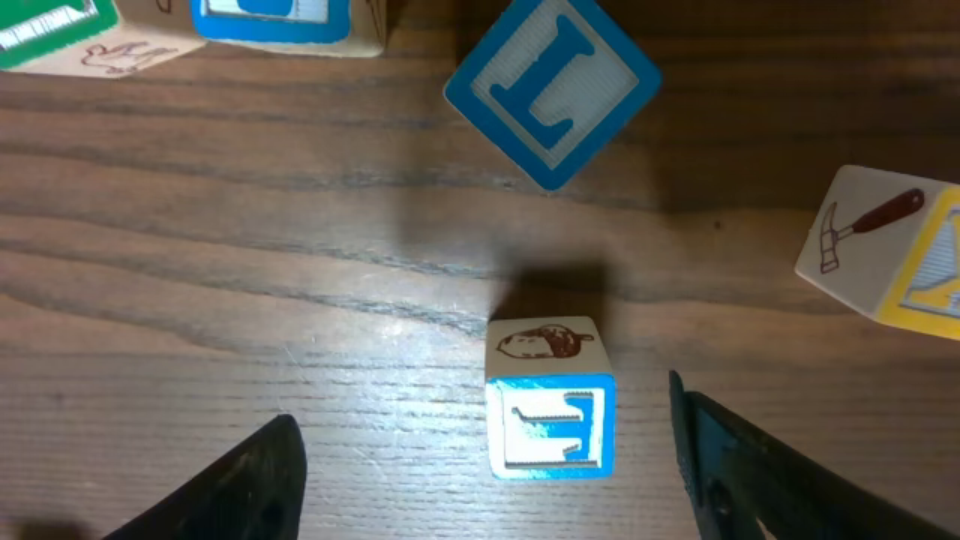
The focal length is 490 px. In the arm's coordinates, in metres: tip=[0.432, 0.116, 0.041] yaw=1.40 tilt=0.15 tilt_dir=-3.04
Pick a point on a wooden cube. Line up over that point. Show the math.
Wooden cube: pixel (881, 249)
Spot straight below the gripper: (478, 395)
Gap right in the image ≈ 0.085 m
Gap up in the image ≈ 0.035 m
Image right, in the arm's axes = (cos(yaw), sin(yaw)) = (cos(1.40), sin(1.40)) = (0.170, 0.985)
Image up, in the arm's axes = (-sin(yaw), cos(yaw)) = (-0.985, 0.170)
Move = gap right × image right + gap up × image up = 0.085 × (0.170, 0.985) + 0.035 × (-0.985, 0.170) = (-0.020, 0.090) m
New position = tip + move = (0.432, 0.116) + (-0.020, 0.090) = (0.412, 0.206) m
Distance to move = √((-0.020)² + 0.090²) = 0.092 m
Lined up before the move (within 0.02 m)? 0.092 ≥ 0.02, so no
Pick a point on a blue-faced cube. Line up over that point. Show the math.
Blue-faced cube: pixel (551, 384)
Spot straight below the gripper: (478, 395)
Gap right in the image ≈ 0.017 m
Gap up in the image ≈ 0.004 m
Image right, in the arm's axes = (cos(yaw), sin(yaw)) = (cos(1.40), sin(1.40)) = (0.170, 0.985)
Image up, in the arm's axes = (-sin(yaw), cos(yaw)) = (-0.985, 0.170)
Move = gap right × image right + gap up × image up = 0.017 × (0.170, 0.985) + 0.004 × (-0.985, 0.170) = (-0.001, 0.017) m
New position = tip + move = (0.432, 0.116) + (-0.001, 0.017) = (0.431, 0.133) m
Distance to move = √((-0.001)² + 0.017²) = 0.017 m
Lined up before the move (within 0.02 m)? 0.017 < 0.02, so yes
